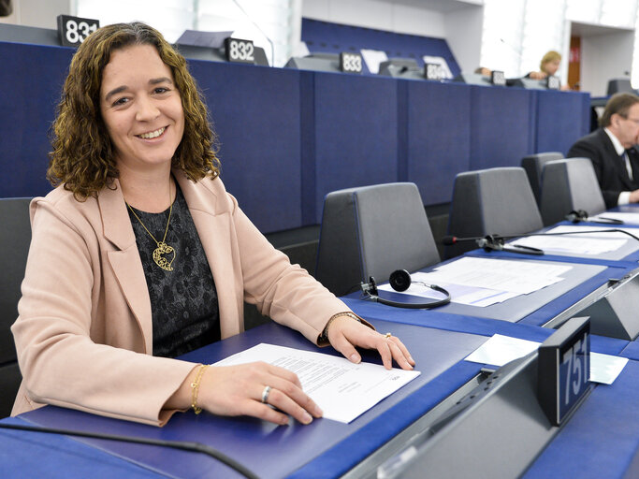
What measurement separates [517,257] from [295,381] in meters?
1.18

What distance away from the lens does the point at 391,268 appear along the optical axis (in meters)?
1.80

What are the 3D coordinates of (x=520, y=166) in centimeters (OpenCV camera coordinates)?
(150, -55, 457)

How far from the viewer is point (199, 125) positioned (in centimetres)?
135

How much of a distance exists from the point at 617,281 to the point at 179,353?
101 cm

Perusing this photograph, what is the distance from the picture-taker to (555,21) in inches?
428

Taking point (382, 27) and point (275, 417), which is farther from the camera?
point (382, 27)

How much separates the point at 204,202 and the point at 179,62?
29 cm

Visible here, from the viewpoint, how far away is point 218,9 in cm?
655

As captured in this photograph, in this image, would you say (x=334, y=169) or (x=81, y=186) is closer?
(x=81, y=186)

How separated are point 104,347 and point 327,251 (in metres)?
0.96

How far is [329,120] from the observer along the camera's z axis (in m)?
3.17

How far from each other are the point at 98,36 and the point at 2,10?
6.85 feet

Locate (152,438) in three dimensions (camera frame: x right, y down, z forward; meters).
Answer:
(-0.20, 0.24, 0.75)

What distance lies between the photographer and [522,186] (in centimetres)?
255

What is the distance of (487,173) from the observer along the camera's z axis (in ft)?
7.68

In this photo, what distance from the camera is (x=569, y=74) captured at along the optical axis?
1232 cm

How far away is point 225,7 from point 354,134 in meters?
3.99

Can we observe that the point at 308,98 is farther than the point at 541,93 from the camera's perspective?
No

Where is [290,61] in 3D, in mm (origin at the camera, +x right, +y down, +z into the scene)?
(-151, -929, 3200)

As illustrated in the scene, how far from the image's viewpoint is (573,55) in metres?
12.4

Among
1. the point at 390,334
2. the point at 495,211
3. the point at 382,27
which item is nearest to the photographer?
the point at 390,334

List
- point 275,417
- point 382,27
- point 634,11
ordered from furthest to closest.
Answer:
point 634,11 → point 382,27 → point 275,417
